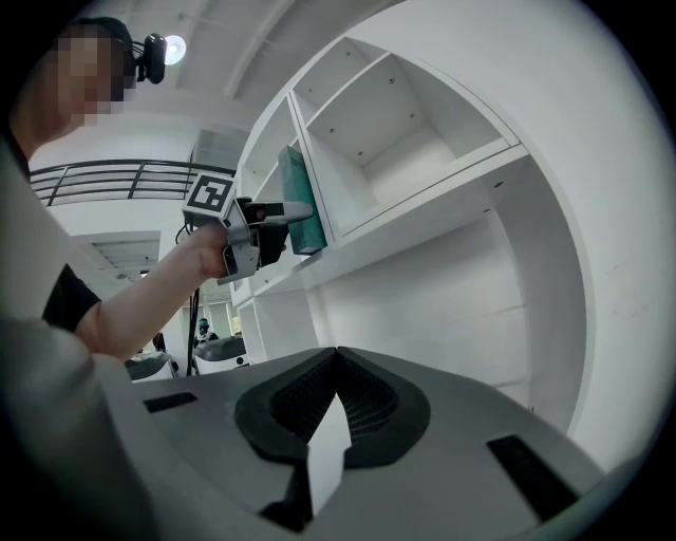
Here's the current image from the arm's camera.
Q: The spot at pixel (300, 196) — depth in cm?
A: 27.7
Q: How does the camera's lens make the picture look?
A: Curved and wide-angle, with dark corners.
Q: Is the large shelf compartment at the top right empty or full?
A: The large compartment at the top right is empty.
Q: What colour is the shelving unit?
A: The shelving unit is white.
